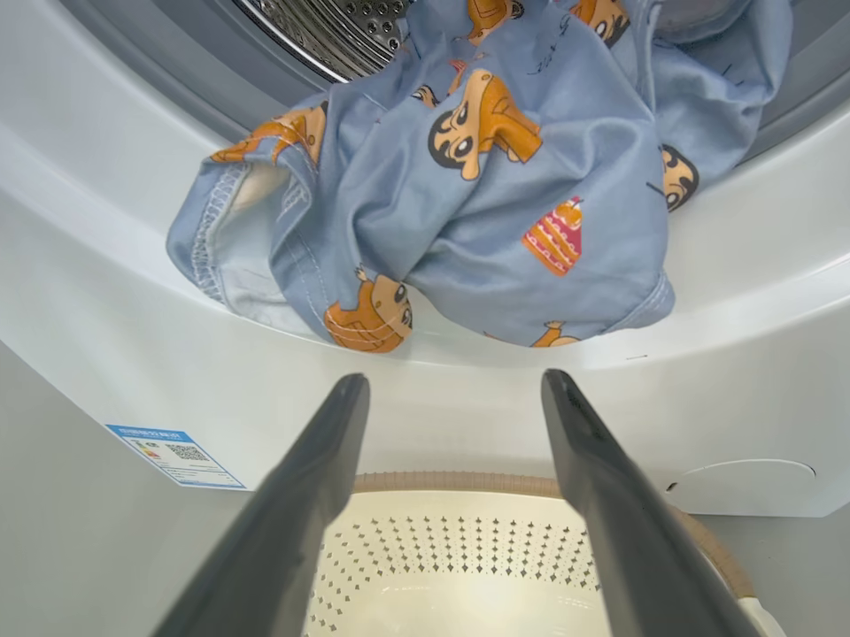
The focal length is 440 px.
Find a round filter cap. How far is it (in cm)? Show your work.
Position in the image: (743, 487)
Edges: (668, 486), (808, 486)
Apparent size = 808 - 668 = 140 px
Actual size ~ 10.7 cm
Distance = focal length * actual size / apparent size = 440 * 10.7 / 140 = 33.6 cm
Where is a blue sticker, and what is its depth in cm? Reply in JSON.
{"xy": [175, 455], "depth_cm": 34.8}
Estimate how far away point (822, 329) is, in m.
0.191
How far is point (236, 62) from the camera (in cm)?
20.1
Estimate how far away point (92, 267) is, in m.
0.201
